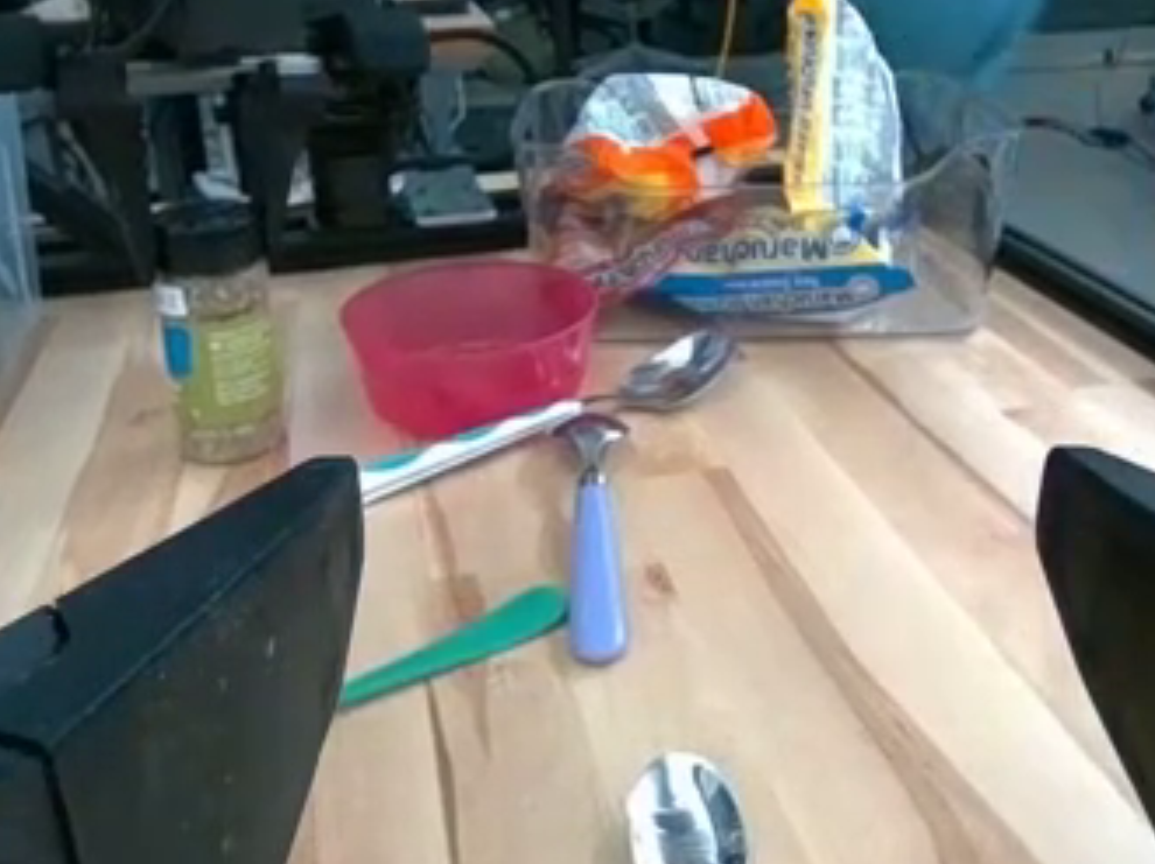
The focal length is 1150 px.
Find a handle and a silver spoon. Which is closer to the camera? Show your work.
Handle: at (600, 596), depth ≈ 38.0 cm
Silver spoon: at (684, 816), depth ≈ 28.4 cm
Comparison: 28.4 < 38.0
Answer: silver spoon
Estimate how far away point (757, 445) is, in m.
0.487
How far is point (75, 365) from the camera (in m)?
0.585
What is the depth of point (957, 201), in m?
0.599
